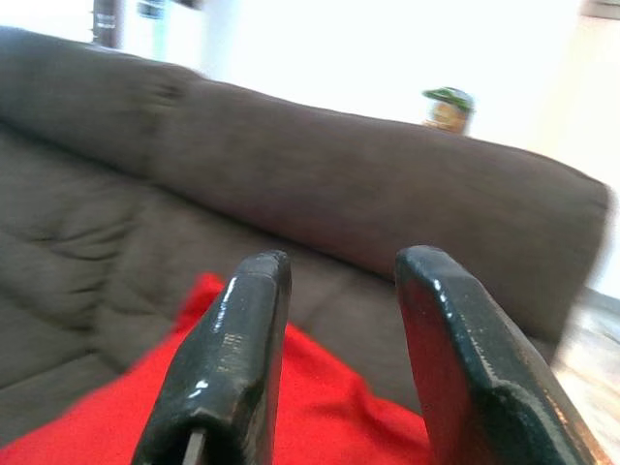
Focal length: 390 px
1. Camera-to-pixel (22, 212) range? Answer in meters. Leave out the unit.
0.769
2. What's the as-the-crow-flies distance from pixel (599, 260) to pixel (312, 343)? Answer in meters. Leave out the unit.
0.350
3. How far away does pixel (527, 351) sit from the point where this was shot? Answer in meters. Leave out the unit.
0.061
